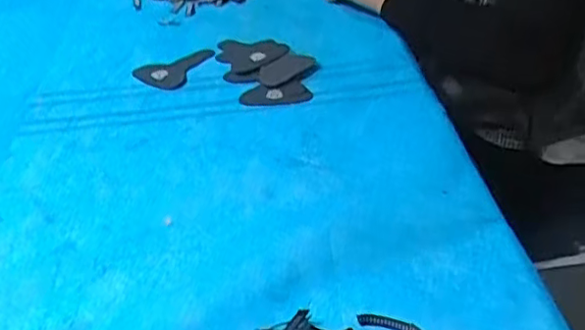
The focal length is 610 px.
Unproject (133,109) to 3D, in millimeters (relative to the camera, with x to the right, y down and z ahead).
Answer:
(-165, -58, 632)

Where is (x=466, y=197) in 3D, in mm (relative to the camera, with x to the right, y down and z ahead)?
(139, 26, 482)

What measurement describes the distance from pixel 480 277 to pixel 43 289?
1.017ft

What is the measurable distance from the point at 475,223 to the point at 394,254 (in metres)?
0.074

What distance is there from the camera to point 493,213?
0.474 meters

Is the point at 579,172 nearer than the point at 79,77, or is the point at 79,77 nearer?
the point at 79,77

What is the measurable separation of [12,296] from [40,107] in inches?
11.22

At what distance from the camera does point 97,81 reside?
2.304 ft

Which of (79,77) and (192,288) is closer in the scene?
(192,288)

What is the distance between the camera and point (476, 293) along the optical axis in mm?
412

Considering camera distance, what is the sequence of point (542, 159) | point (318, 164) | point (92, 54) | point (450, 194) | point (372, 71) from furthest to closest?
1. point (542, 159)
2. point (92, 54)
3. point (372, 71)
4. point (318, 164)
5. point (450, 194)

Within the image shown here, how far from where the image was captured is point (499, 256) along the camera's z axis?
0.433m

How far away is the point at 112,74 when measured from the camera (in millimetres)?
716

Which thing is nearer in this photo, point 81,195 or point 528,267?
point 528,267

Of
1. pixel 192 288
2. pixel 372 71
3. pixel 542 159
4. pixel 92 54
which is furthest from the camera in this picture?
pixel 542 159

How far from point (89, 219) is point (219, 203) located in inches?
4.20

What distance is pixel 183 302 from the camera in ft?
1.329

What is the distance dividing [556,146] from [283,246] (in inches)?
21.67

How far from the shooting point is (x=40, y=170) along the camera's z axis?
0.553 m

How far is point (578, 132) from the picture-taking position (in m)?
0.853

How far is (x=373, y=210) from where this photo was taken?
1.542ft

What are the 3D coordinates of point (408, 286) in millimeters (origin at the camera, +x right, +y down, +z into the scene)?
(81, 84, 422)

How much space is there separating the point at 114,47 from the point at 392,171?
0.438m
